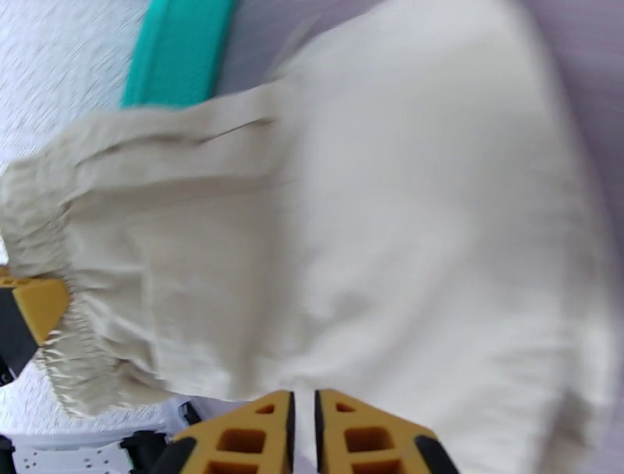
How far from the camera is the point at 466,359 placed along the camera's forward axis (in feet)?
0.483

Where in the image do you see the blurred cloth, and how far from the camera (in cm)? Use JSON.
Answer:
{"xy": [375, 218], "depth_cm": 19.5}

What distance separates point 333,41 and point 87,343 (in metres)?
0.271

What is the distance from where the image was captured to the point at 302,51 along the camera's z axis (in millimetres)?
246

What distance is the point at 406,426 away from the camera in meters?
0.065

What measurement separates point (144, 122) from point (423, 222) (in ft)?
0.564

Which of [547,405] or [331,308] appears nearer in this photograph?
[547,405]

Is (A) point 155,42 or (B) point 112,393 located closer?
(B) point 112,393

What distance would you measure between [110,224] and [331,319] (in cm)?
15.7

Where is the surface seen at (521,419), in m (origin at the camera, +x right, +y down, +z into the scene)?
(0.106, 0.090, 0.118)

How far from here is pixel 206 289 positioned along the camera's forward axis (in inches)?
7.77

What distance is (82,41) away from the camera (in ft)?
1.291

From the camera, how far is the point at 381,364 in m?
0.190

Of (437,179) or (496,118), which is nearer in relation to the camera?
(496,118)

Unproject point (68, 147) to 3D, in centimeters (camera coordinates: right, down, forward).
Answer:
(-14.6, -5.5, 14.8)

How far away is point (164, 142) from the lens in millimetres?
181

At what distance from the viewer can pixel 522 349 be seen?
0.405ft

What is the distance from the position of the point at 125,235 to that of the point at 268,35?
250mm
